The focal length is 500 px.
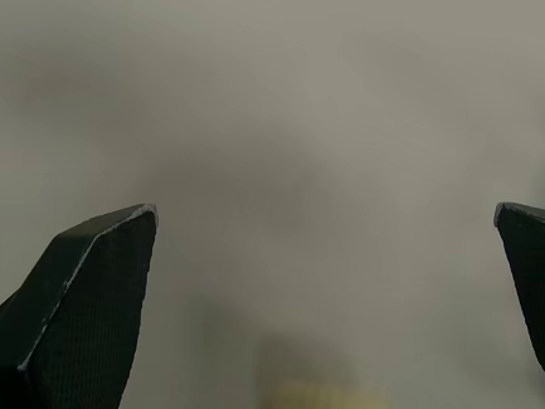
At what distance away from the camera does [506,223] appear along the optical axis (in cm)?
9.7

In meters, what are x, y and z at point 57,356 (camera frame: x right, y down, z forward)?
(-0.027, 0.019, 0.063)

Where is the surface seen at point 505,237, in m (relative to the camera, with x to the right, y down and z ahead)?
(0.046, 0.006, 0.098)

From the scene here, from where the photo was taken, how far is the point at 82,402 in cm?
6.8

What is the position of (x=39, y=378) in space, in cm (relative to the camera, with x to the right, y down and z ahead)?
(-2.7, 2.0, 6.0)

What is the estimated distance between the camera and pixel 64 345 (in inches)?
2.56

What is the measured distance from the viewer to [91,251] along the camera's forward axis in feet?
0.238

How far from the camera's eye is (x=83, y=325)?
0.069 meters

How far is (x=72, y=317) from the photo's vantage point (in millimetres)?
67

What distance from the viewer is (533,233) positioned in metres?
0.087

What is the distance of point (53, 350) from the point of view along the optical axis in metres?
0.063

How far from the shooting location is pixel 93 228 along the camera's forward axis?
8.0cm
